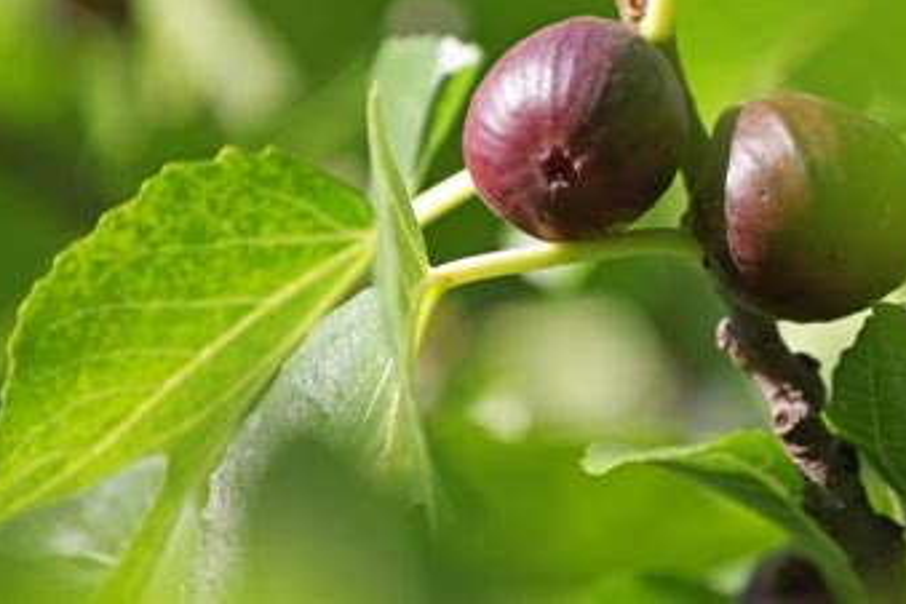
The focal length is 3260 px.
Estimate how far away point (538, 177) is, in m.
0.608
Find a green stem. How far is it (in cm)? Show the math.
Pixel: (549, 260)
Endpoints: (426, 284), (693, 239)
Span in pixels = sqrt((693 - 426)**2 + (284 - 239)**2) = 271 px
Physical span ~ 5.3 cm
Depth = focal length * physical span / span in pixels = 3260 * 5.3 / 271 = 63.8 cm
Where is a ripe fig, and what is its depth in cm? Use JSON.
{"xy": [808, 207], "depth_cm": 60.2}
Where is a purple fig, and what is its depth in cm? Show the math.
Pixel: (575, 129)
Endpoints: (493, 209), (658, 52)
Span in pixels = sqrt((658 - 493)**2 + (209 - 52)**2) = 228 px
Physical span ~ 4.3 cm
Depth = focal length * physical span / span in pixels = 3260 * 4.3 / 228 = 61.5 cm
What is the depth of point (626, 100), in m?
0.603
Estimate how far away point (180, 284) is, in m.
0.711
